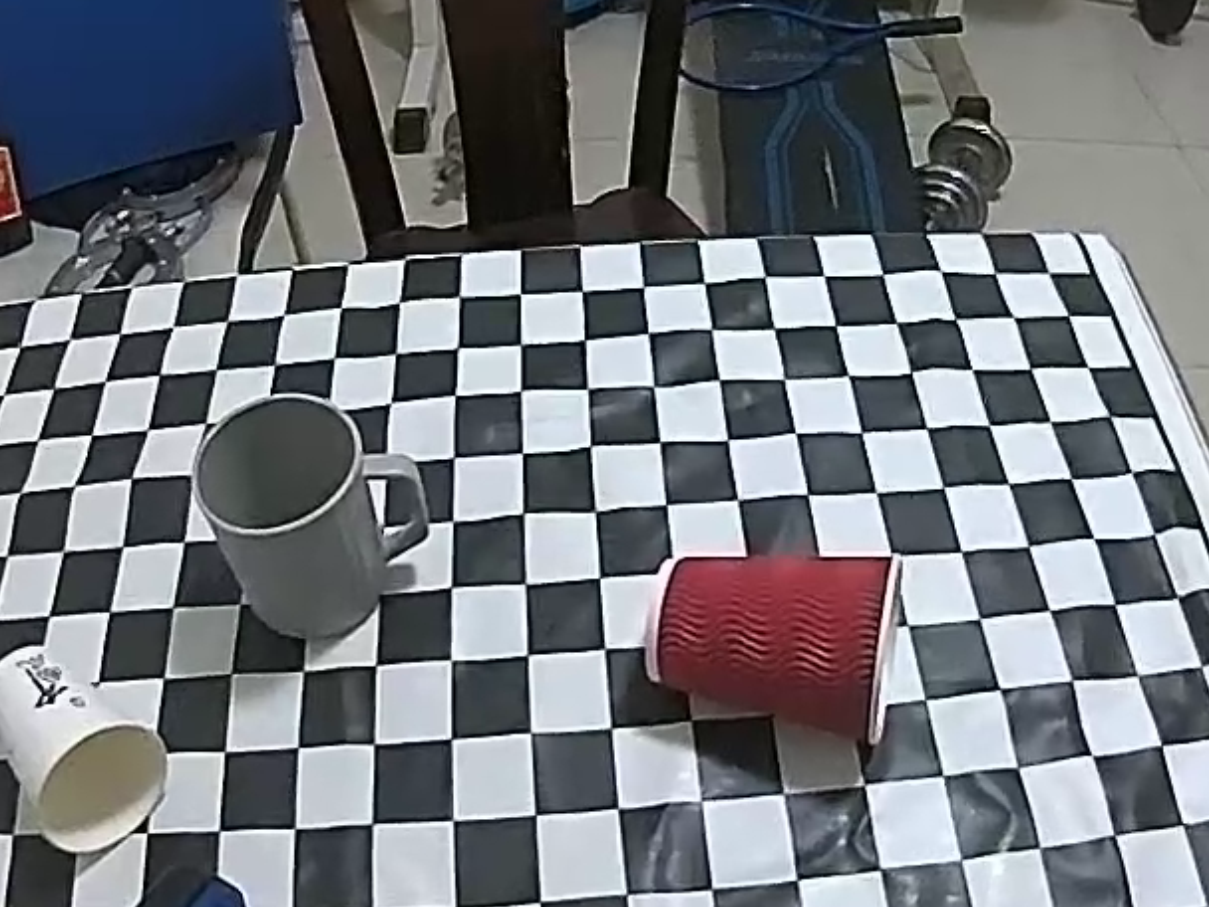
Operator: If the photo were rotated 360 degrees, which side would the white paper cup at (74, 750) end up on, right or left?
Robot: left
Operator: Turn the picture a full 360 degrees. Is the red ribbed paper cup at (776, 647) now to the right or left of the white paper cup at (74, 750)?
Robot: right
